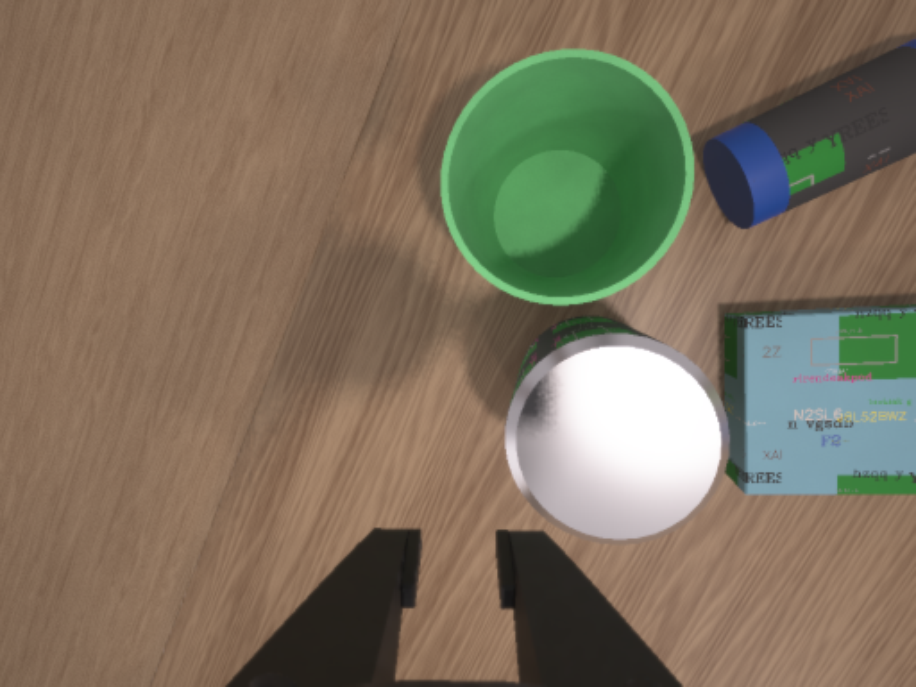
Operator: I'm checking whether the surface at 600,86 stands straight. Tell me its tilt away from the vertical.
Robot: 1°.
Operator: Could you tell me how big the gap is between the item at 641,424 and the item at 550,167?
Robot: 1.1 cm.
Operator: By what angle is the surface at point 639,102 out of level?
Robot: 89°.
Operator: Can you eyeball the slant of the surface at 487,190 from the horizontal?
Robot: 80°.
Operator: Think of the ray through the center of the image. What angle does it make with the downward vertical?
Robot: 11°.
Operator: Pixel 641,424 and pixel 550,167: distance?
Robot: 15.0 cm.
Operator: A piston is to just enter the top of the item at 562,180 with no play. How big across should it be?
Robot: 8.0 cm.
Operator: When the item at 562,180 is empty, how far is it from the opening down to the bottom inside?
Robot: 9.0 cm.
